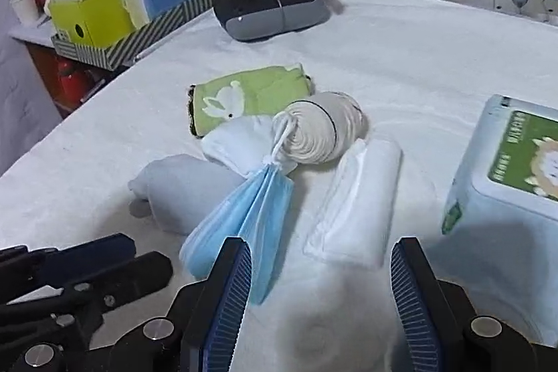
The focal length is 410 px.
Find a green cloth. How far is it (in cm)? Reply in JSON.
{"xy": [254, 91], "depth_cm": 36.2}
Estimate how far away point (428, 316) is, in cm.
8.2
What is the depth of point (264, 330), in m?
0.225
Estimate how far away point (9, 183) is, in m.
0.357
